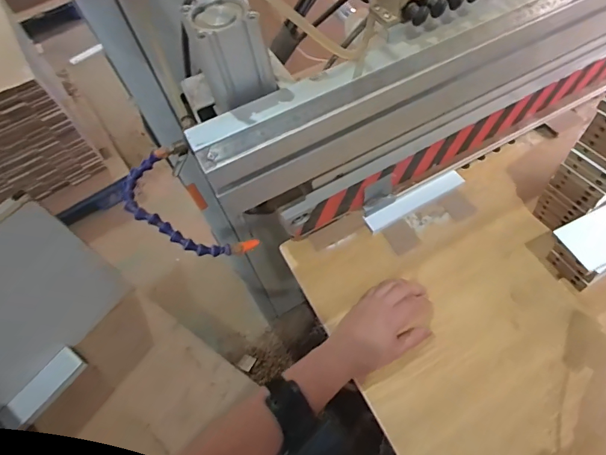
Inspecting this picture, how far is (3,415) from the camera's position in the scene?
2.996 feet

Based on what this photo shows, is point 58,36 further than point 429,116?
Yes

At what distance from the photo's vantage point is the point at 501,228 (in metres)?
0.59

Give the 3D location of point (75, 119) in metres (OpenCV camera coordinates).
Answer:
(-0.873, -0.423, 1.688)

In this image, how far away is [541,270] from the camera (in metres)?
0.55

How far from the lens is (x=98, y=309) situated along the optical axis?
0.97 m

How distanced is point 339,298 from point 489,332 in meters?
0.20

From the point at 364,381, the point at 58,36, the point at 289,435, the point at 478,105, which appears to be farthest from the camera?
the point at 58,36

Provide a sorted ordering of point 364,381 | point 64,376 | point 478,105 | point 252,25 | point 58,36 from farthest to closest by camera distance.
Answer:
point 58,36 → point 64,376 → point 478,105 → point 364,381 → point 252,25

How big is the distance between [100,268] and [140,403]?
0.944ft

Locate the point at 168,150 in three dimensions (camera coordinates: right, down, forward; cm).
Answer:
(-16.7, -9.8, 54.1)

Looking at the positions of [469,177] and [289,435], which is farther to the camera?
[469,177]

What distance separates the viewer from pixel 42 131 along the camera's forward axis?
1633mm

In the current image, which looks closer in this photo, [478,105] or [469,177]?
[478,105]

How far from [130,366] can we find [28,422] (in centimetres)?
20.4

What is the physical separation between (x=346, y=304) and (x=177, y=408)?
0.53 m

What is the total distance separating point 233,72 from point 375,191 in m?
0.26

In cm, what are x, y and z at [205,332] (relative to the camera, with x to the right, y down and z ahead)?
(-35.0, 38.0, 160.9)

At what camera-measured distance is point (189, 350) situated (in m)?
0.96

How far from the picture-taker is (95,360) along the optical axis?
959 mm

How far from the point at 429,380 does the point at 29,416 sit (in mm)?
822

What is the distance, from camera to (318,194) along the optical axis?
560 millimetres

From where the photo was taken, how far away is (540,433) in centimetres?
45.9
